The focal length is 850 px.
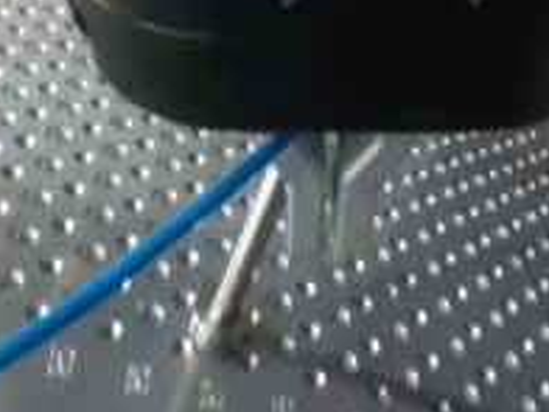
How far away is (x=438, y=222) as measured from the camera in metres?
0.342

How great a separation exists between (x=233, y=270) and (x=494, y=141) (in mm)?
239

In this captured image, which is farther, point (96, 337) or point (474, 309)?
point (474, 309)

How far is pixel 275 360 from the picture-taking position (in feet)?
0.802

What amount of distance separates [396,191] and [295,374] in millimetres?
129

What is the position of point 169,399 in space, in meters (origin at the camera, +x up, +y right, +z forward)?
(-0.050, -0.027, 0.219)

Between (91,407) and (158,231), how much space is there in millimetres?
65

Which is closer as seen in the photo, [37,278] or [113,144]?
[37,278]

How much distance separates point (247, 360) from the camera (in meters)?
0.240

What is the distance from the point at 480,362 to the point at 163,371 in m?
0.109

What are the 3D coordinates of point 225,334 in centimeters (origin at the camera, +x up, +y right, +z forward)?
(-3.7, -1.4, 24.2)

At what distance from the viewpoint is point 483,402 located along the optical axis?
0.261 meters

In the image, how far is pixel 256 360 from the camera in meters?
0.241

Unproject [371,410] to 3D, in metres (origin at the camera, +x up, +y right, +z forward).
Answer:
(-0.058, 0.027, 0.241)

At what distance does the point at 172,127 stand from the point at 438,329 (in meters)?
0.127

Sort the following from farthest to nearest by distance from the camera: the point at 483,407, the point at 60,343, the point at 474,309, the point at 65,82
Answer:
the point at 65,82 > the point at 474,309 > the point at 483,407 > the point at 60,343

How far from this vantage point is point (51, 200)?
0.878ft

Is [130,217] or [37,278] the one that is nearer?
[37,278]

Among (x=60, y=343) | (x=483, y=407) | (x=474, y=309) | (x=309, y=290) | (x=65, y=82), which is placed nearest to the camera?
(x=60, y=343)

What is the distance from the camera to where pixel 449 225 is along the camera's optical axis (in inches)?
13.49

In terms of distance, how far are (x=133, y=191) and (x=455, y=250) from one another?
0.127 m

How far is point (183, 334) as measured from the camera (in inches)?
9.41

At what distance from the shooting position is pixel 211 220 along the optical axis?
0.949 ft
